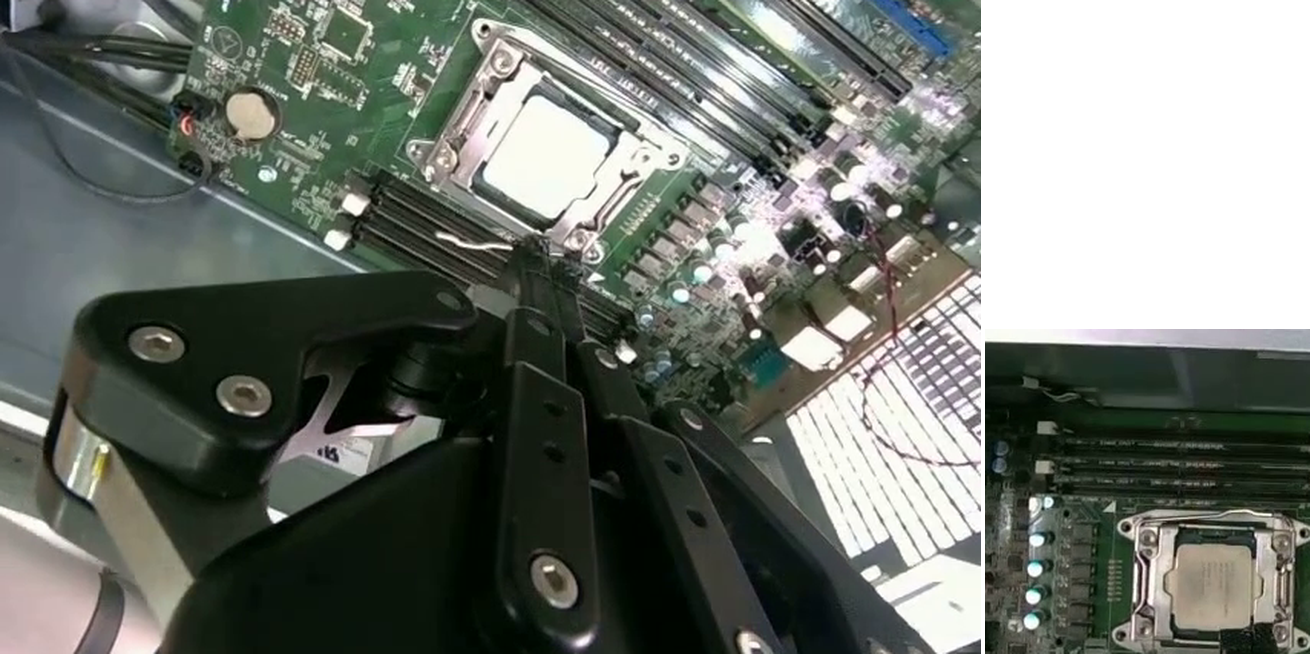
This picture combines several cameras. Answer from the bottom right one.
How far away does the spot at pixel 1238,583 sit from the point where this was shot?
27.1 cm or so.
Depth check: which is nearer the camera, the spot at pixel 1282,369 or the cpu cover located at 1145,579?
The spot at pixel 1282,369, it seems.
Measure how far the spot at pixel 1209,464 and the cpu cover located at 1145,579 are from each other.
I get 6.7 cm.
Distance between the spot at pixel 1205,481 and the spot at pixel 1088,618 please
Around 9.3 cm.
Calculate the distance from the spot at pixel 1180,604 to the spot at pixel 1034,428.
Close to 12.0 cm.
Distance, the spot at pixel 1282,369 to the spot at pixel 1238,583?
About 12.1 cm, straight-line.
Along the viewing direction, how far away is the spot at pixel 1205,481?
Maybe 28.0 cm.
